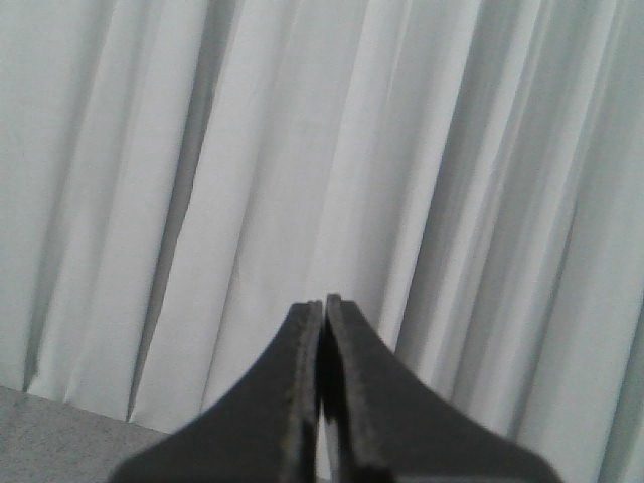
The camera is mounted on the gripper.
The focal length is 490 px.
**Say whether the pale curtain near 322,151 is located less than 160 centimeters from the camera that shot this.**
Yes

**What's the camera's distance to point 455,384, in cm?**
Around 71.7 centimeters.

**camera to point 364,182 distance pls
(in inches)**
Depth: 26.4 inches.

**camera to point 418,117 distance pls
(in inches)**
27.9 inches, roughly.

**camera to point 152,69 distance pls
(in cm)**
Depth: 65.8 centimeters.

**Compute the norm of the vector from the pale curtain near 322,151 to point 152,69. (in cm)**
Looks like 24.9 centimeters.

